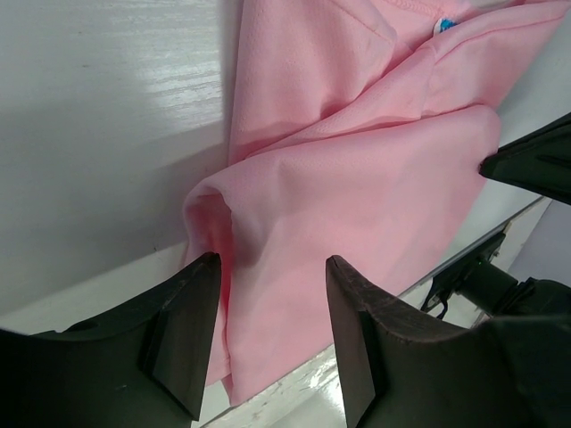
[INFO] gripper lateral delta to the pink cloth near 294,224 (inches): right: 0.4
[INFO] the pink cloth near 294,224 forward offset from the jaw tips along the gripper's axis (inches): 0.7
